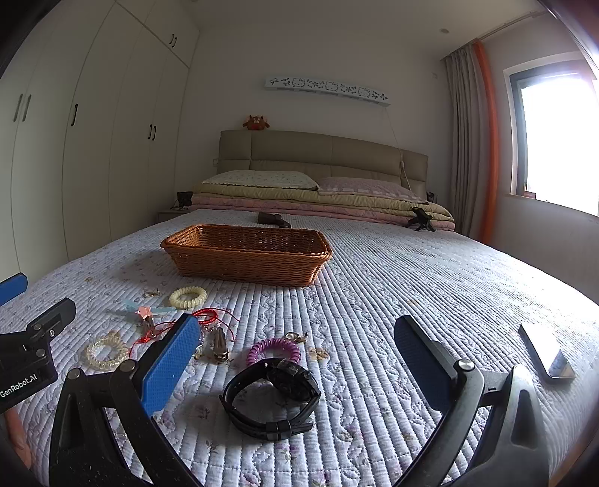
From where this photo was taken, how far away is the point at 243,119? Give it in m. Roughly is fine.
1.8 meters
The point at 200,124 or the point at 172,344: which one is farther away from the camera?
The point at 200,124
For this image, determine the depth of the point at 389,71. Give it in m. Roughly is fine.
1.7 meters
